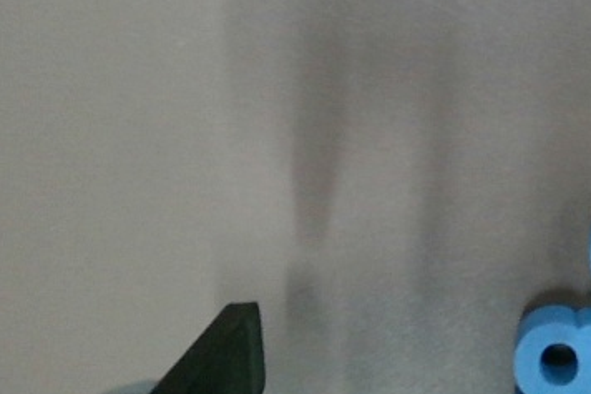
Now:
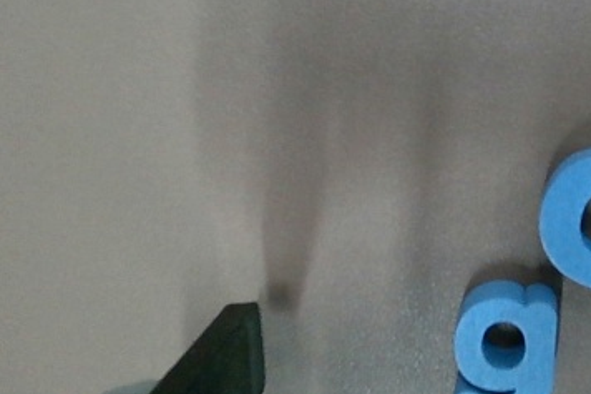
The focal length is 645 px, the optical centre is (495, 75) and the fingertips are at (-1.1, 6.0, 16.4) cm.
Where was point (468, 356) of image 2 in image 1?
[528, 374]
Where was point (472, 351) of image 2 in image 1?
[530, 370]
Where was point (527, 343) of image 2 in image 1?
[580, 362]
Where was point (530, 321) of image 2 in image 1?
[583, 342]
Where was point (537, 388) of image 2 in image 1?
out of view
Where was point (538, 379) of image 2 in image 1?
out of view
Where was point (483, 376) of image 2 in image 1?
[541, 392]
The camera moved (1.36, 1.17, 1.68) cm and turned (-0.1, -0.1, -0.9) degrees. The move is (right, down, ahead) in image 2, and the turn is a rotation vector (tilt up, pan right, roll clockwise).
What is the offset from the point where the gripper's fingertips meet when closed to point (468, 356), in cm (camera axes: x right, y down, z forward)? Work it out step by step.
Match in image 1: (528, 374)
Lens distortion: small
With the camera's turn undone = (528, 374) rotated by (0.1, 0.1, 0.9) degrees = (524, 373)
Disparity in x = 524 − 468 = 56 px
Pixels from centre = 524 − 495 = 29 px
Depth = (focal length × move right − pixels from centre × move ahead) / disparity = (645 × 1.36 − 29 × 1.68) / 56 = (877.2 − 48.72) / 56 = 828.48 / 56 = 14.8 cm
Right of the camera = (x − centre x) × depth / focal length = (468 − 495) × 14.8 / 645 = -0.6 cm
Down from the camera = (y − centre y) × depth / focal length = (356 − 75) × 14.8 / 645 = 6.4 cm
Offset = (right, down, depth) − fingertips = (-0.6, 6.4, 14.8) − (-1.1, 6.0, 16.4) = (0.5, 0.4, -1.6) cm
Would the fingertips close on that exact spot? yes
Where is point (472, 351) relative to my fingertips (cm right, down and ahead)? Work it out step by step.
Match in image 1: (530, 370)
Lens distortion: small
With the camera's turn undone = (530, 370) rotated by (0.1, 0.1, 0.9) degrees = (526, 369)
Disparity in x = 526 − 472 = 54 px
Pixels from centre = 526 − 495 = 31 px
Depth = (focal length × move right − pixels from centre × move ahead) / disparity = (645 × 1.36 − 31 × 1.68) / 54 = (877.2 − 52.08) / 54 = 825.12 / 54 = 15.3 cm
Right of the camera = (x − centre x) × depth / focal length = (472 − 495) × 15.3 / 645 = -0.5 cm
Down from the camera = (y − centre y) × depth / focal length = (351 − 75) × 15.3 / 645 = 6.5 cm
Offset = (right, down, depth) − fingertips = (-0.5, 6.5, 15.3) − (-1.1, 6.0, 16.4) = (0.6, 0.5, -1.1) cm
Would the fingertips close on that exact spot? yes
